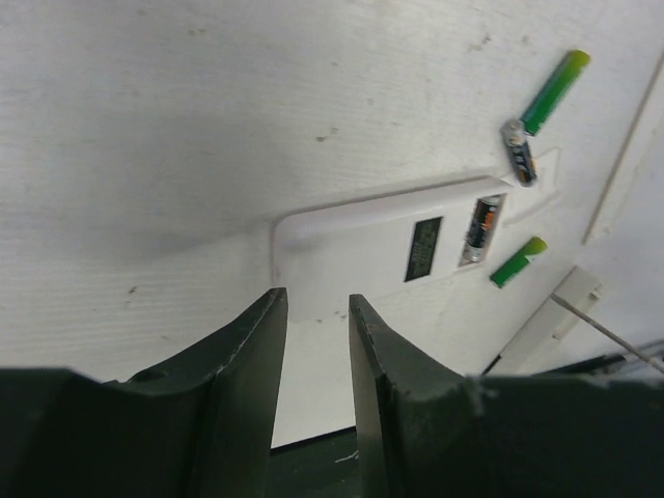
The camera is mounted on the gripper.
Estimate how far from the lens the surface at (413,233) is. Write numbers in words.
nineteen centimetres
how far the surface at (408,114) from the surface at (413,233)
Write numbers in words.
five centimetres
So how far away from us is the surface at (433,247) in this picture? Write numbers in words.
twenty-one centimetres
the surface at (325,411) further from lens than the surface at (287,206)
yes
How far does the camera sit from the surface at (536,78)? Write numbers in words.
twenty centimetres
ok so the surface at (408,114) and the surface at (332,420), which one is further away from the camera in this shot
the surface at (332,420)
